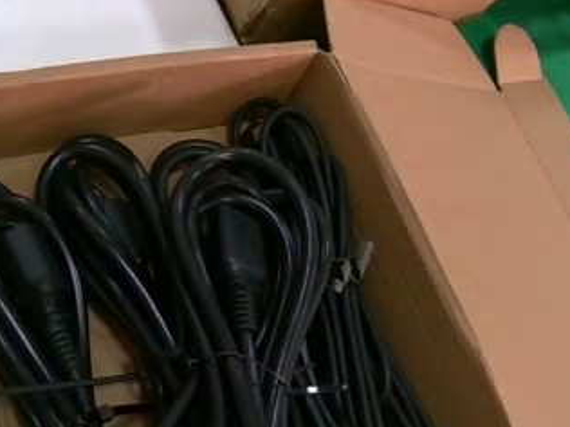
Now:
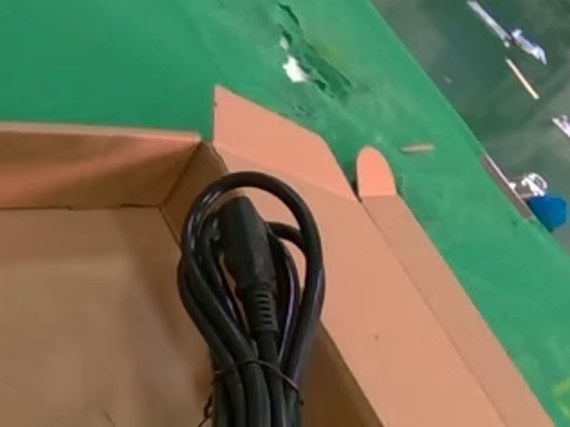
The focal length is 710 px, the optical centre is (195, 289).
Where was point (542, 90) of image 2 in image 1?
out of view
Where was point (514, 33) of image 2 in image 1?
out of view
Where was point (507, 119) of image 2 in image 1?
out of view
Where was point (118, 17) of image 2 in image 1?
out of view
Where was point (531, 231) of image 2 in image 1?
out of view
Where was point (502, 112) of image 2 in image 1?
out of view
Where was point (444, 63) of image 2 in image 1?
out of view
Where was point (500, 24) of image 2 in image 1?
out of view
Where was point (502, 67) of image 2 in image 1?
out of view
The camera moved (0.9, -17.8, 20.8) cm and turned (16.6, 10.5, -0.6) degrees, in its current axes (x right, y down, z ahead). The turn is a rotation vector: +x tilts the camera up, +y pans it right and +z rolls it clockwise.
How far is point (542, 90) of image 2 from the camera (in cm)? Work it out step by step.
Match in image 1: out of view, so can't triangulate
Depth ≈ 319.9 cm
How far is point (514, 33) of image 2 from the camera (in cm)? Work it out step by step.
Match in image 1: out of view, so can't triangulate
Depth ≈ 352.1 cm
